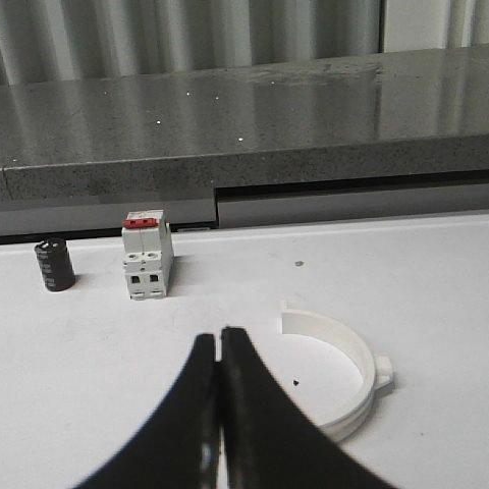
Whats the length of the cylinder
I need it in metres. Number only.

0.053

